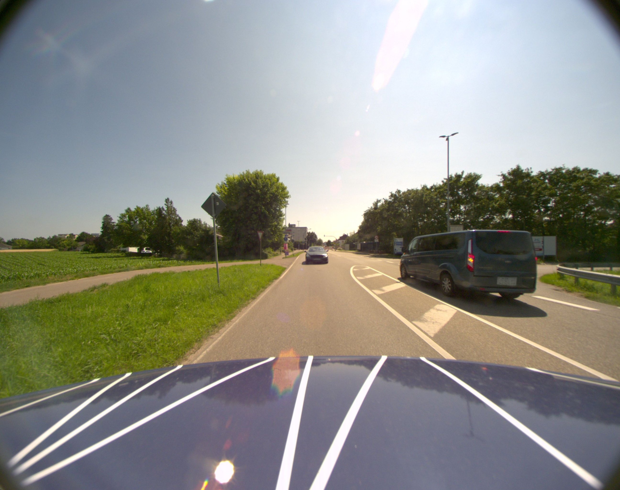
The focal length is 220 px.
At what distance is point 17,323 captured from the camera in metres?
5.42

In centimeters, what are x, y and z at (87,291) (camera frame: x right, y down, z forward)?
(-1005, 197, 980)

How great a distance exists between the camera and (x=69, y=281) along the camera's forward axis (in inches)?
509

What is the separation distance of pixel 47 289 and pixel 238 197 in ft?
79.0

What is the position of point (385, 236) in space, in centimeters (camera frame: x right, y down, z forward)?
(1312, -199, 3835)

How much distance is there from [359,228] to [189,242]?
43.6 metres

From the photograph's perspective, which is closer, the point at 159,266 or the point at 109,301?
the point at 109,301

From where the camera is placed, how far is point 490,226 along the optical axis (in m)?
29.4

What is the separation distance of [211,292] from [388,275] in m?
9.56

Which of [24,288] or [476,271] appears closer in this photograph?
[476,271]

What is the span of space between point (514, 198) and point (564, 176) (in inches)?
259

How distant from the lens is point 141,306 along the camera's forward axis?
6397 mm

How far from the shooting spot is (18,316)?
18.1 feet

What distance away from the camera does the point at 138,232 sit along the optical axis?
5530 cm

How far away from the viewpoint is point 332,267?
15982 mm

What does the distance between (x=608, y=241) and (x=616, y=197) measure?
8.29m

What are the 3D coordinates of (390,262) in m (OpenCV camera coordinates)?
(7.80, 1.49, 21.42)

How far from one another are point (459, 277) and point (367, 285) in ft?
11.3

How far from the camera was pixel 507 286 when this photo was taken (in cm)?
450

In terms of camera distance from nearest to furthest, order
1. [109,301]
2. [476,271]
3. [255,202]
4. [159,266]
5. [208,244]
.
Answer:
[476,271] → [109,301] → [159,266] → [255,202] → [208,244]

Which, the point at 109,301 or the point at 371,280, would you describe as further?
the point at 371,280

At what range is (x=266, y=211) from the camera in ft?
104

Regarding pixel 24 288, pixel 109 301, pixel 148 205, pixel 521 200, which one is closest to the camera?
pixel 109 301
